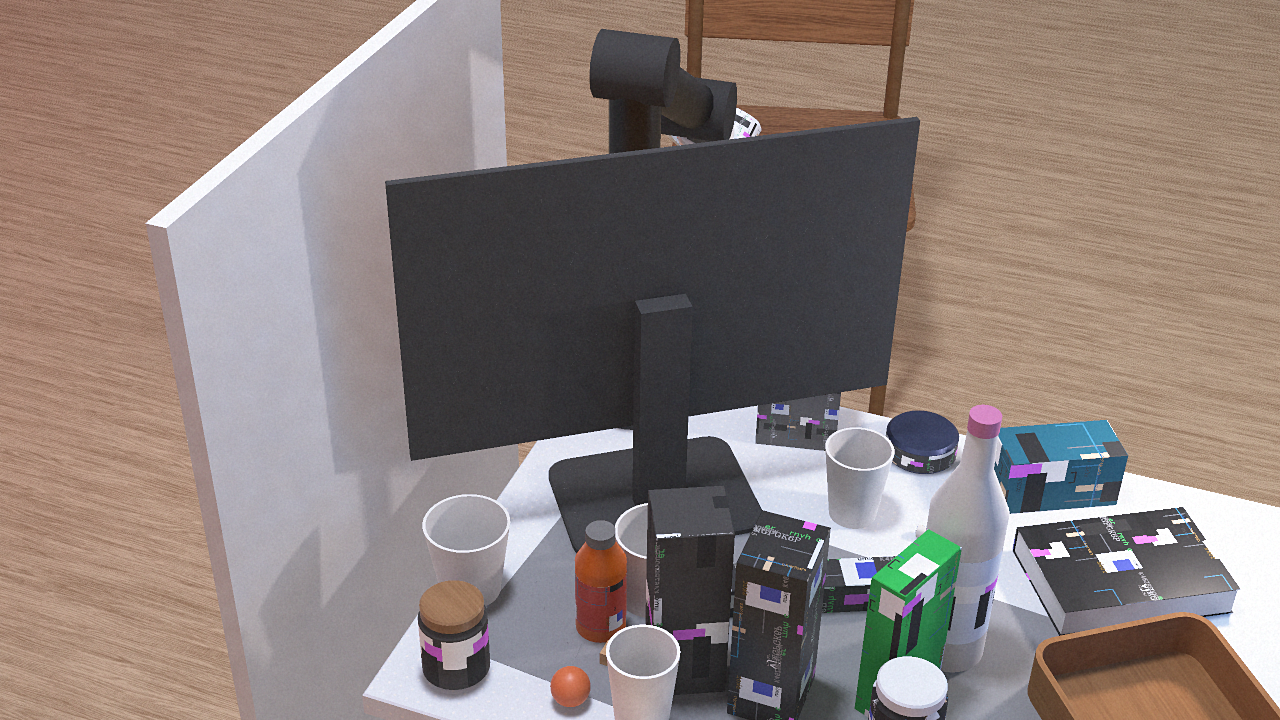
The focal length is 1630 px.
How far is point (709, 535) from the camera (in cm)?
150.1
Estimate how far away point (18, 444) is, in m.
3.013
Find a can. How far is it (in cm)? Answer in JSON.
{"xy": [923, 441], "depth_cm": 190.0}
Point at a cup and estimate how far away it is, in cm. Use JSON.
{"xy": [468, 532], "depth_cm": 174.0}
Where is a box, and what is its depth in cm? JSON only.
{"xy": [1059, 466], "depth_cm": 181.7}
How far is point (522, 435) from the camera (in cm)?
175.4
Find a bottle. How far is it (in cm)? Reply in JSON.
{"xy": [600, 584], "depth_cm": 163.0}
